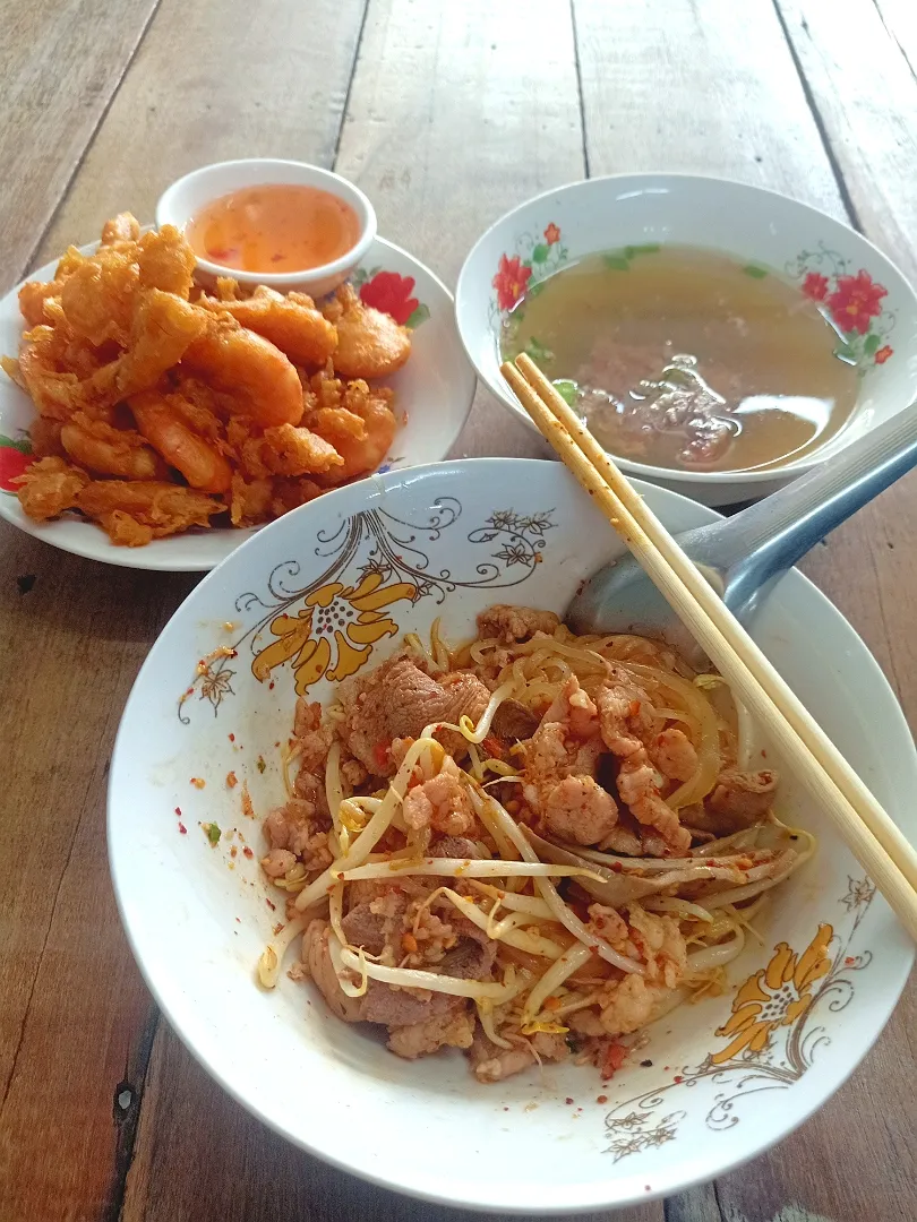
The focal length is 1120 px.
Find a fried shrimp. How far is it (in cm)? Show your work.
Location: (144, 508)
Edge pixels: (77, 505), (223, 513)
Size in pixels = √((223 - 77)² + (513 - 505)²) = 146 px
Real size ≈ 4.3 cm
Depth = focal length × real size / size in pixels = 1120 × 4.3 / 146 = 33.0 cm
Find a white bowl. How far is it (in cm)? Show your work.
Location: (257, 178)
Edge pixels: (166, 189), (369, 246)
Size in pixels = √((369 - 166)² + (246 - 189)²) = 211 px
Real size ≈ 7.5 cm
Depth = focal length × real size / size in pixels = 1120 × 7.5 / 211 = 39.8 cm
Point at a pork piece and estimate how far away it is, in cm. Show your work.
Location: (637, 759)
Edge pixels: (611, 678), (676, 852)
Size in pixels = √((676 - 611)² + (852 - 678)²) = 186 px
Real size ≈ 4.6 cm
Depth = focal length × real size / size in pixels = 1120 × 4.6 / 186 = 27.7 cm
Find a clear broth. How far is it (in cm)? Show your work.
Location: (686, 358)
Edge pixels: (513, 311), (855, 402)
Size in pixels = √((855 - 513)² + (402 - 311)²) = 354 px
Real size ≈ 12.2 cm
Depth = focal length × real size / size in pixels = 1120 × 12.2 / 354 = 38.6 cm
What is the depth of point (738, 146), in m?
0.514
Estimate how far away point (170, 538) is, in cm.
32.9
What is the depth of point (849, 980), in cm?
24.8
